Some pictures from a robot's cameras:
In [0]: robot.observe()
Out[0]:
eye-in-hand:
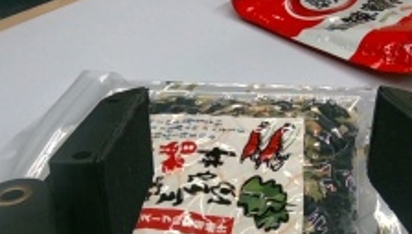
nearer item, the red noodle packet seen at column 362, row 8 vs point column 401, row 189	point column 401, row 189
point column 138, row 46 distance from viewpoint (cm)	37.3
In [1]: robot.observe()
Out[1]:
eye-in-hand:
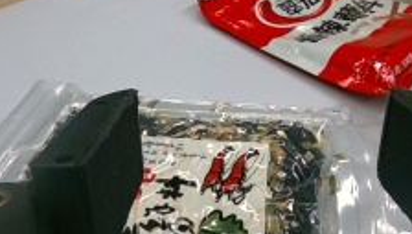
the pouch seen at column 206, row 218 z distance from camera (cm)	20.8
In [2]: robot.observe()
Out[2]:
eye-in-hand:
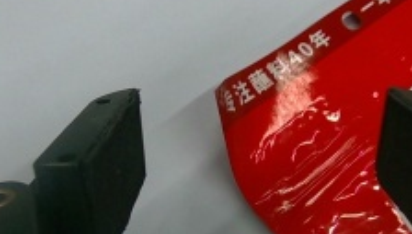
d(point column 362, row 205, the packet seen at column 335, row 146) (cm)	2.1
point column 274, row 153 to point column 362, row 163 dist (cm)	2.9
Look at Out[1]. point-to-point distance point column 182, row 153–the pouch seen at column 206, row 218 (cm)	5.0
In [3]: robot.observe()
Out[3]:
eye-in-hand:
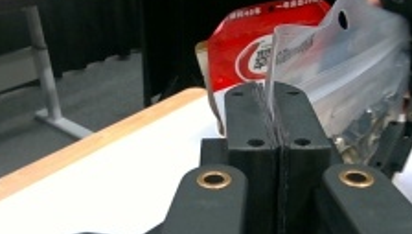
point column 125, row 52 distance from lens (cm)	290.7
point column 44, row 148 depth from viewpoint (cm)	188.2
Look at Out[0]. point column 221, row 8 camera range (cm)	41.5
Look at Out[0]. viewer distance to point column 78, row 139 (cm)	8.6
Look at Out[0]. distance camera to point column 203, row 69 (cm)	33.2
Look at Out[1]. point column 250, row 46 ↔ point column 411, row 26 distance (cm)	13.0
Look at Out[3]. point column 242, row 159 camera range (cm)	8.4
